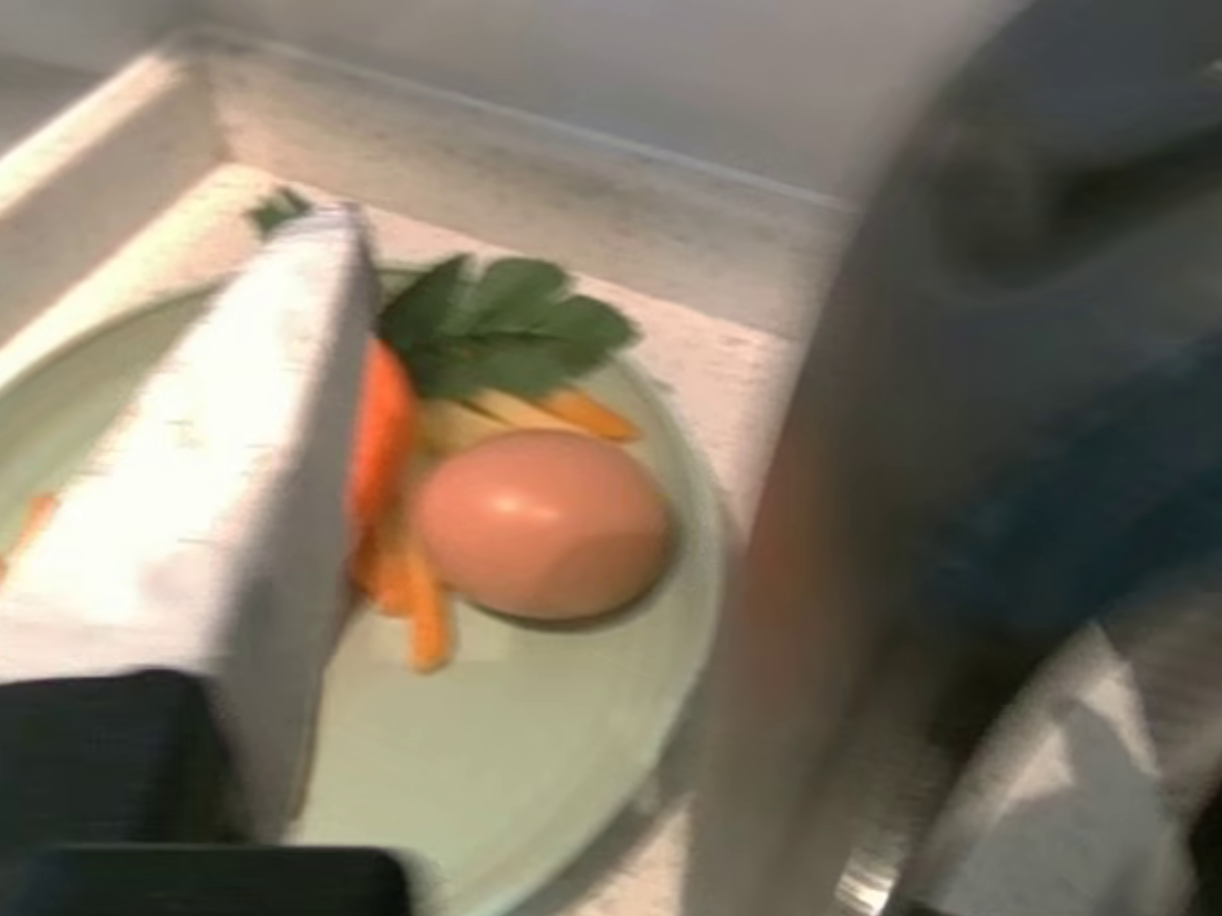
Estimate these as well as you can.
In the depth comparison of the carrot near column 575, row 397 and the brown egg, the closer one is the brown egg.
From the image, the width of the brown egg is estimated at 6 cm.
